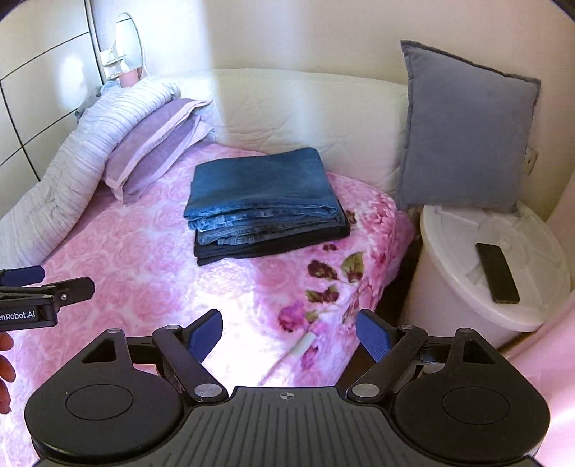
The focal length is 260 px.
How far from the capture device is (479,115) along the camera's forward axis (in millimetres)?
375

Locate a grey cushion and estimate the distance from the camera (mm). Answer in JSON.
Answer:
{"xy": [464, 140], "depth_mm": 427}

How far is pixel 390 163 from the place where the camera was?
2.012 ft

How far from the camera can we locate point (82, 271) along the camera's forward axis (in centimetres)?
57.0

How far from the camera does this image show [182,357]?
71mm

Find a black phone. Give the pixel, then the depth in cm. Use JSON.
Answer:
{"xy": [498, 273], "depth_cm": 44.0}

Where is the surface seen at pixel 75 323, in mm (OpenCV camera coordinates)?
(-467, 172, 462)

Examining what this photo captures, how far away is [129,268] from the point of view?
1.873 feet

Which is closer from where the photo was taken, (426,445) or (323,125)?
(426,445)

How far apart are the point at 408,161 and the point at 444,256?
21.8 centimetres

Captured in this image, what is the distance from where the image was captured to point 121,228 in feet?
2.219

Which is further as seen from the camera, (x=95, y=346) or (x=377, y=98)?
(x=377, y=98)

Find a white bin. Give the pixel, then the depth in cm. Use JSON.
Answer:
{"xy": [467, 287], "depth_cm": 43.9}

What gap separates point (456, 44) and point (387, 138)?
12.27 inches

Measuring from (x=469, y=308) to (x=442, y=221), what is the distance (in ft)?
0.716

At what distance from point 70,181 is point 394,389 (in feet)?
3.315

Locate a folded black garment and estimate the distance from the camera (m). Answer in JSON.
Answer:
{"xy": [273, 244], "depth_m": 0.551}

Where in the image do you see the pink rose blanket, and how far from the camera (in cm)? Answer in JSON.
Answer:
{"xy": [144, 252], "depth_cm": 60.6}

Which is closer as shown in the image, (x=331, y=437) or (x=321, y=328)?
(x=331, y=437)

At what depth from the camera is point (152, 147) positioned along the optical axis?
2.616 ft

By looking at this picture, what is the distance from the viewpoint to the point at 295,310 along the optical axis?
0.474m

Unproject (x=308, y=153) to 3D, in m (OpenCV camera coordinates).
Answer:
(0.064, -0.233, 0.648)
